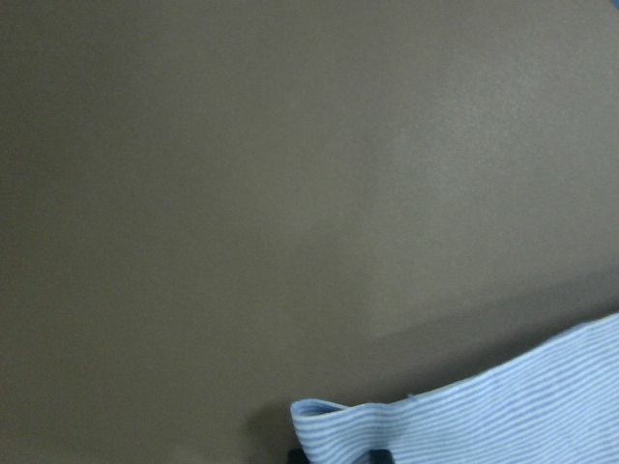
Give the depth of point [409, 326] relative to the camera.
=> 16.9 cm.
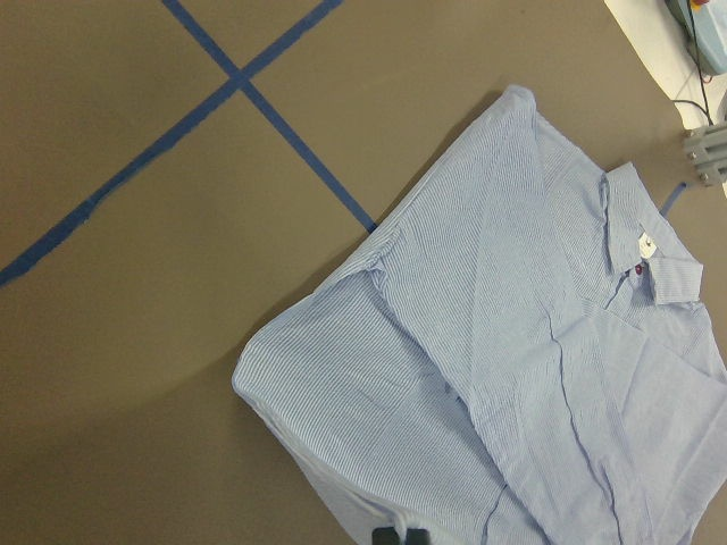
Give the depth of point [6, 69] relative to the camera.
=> 32.2 cm.
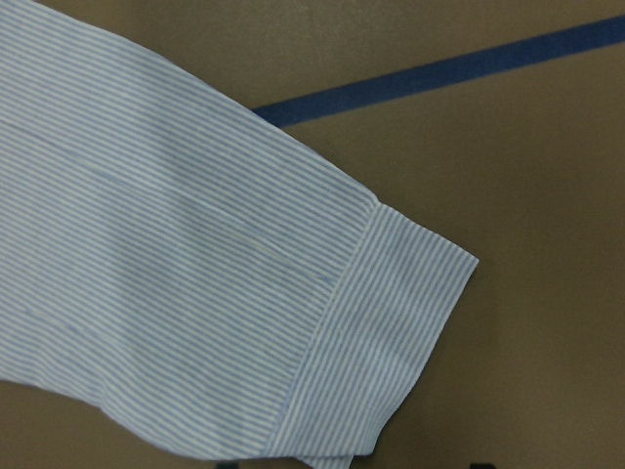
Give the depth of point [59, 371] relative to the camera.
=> 18.6 cm.
